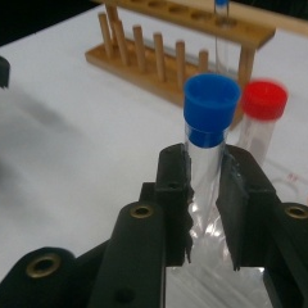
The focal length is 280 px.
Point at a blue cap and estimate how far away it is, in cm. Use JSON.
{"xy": [211, 105], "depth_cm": 7.0}
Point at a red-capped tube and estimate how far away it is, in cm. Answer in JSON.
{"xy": [263, 103], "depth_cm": 12.6}
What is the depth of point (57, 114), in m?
0.326
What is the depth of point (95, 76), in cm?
37.7
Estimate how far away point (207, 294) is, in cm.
18.8
